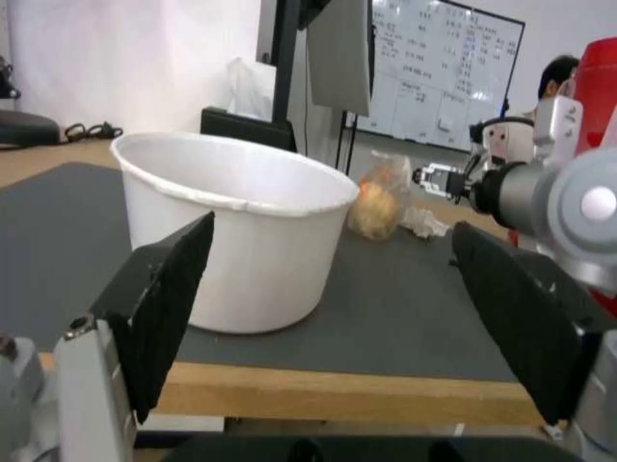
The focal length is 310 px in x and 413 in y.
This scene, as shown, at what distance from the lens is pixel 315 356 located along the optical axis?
10.37 inches

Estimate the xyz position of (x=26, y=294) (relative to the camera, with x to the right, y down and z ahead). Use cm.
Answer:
(-22.6, 3.8, 24.6)

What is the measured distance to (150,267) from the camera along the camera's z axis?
0.09 metres

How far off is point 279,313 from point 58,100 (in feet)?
2.53

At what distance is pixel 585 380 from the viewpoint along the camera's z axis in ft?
0.25

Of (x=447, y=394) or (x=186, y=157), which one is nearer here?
(x=447, y=394)

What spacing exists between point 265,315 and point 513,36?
140.49 inches

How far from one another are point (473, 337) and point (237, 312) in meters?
0.25

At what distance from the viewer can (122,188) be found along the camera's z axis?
0.47m

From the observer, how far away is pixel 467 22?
2.79 meters

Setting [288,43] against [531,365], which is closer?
[531,365]

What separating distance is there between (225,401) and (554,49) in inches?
153.39

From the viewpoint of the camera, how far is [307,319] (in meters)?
0.30

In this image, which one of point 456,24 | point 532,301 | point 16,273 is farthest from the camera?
point 456,24

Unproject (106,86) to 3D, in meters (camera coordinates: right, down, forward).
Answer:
(-0.476, -0.259, 0.728)

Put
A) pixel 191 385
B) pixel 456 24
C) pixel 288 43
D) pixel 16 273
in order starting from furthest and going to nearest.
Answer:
pixel 456 24 > pixel 288 43 > pixel 16 273 > pixel 191 385

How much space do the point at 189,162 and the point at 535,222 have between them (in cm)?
38.3

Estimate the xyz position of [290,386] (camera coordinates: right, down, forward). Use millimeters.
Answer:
(-13, 88, 236)

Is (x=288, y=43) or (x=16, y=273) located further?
(x=288, y=43)

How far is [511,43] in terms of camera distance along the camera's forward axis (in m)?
2.89

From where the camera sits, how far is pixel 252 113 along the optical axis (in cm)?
73.2

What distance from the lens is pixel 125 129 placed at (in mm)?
755

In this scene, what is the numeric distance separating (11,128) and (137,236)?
0.50 m
